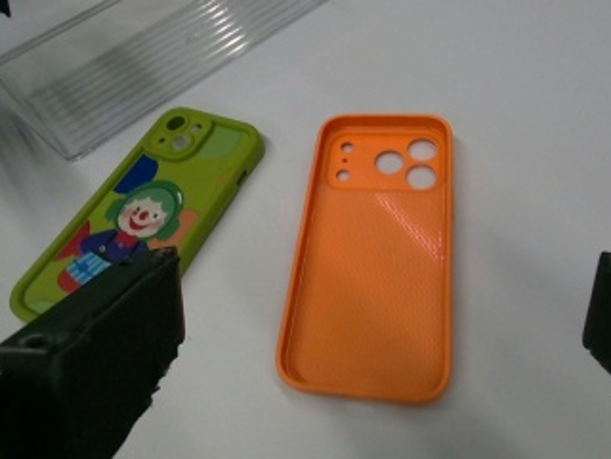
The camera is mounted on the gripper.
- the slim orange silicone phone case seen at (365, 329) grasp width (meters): 0.07
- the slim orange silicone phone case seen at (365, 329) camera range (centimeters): 19
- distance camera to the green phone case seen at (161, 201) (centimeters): 23
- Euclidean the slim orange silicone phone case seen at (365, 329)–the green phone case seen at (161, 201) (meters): 0.13
